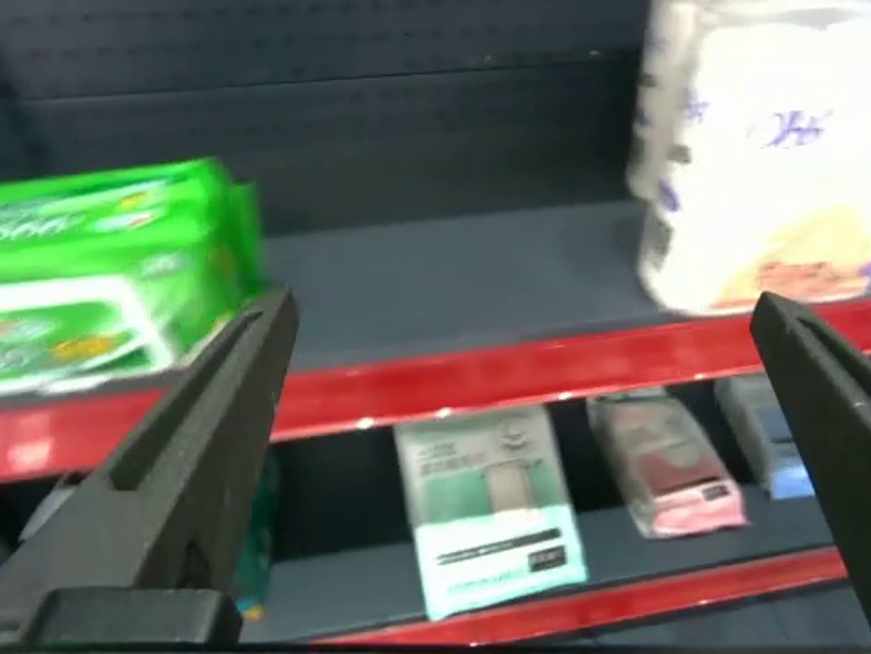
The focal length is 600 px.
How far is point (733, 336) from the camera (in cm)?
37.7
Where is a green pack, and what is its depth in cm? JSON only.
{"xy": [68, 273], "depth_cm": 26.9}
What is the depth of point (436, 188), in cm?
48.5
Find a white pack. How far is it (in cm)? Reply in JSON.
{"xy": [795, 148], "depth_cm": 29.4}
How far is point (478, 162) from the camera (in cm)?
51.5
